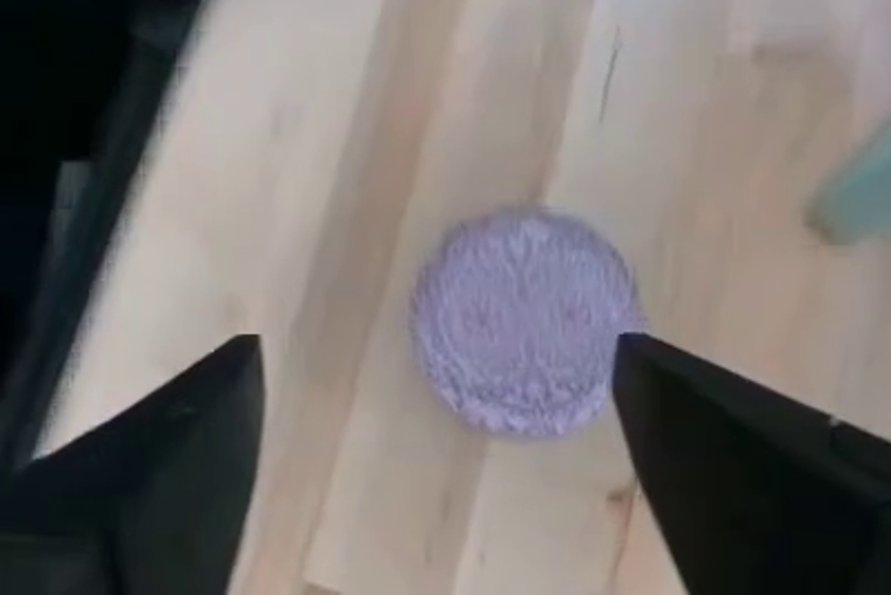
Prompt: Is the closest approach of the TCP's axis to the squat round purple holder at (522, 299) within 0.6 inches? True or false?
Response: False

Prompt: Robot self-check: advance 6.5 inches in gripper direction; still short of the squat round purple holder? True or false?
Response: False

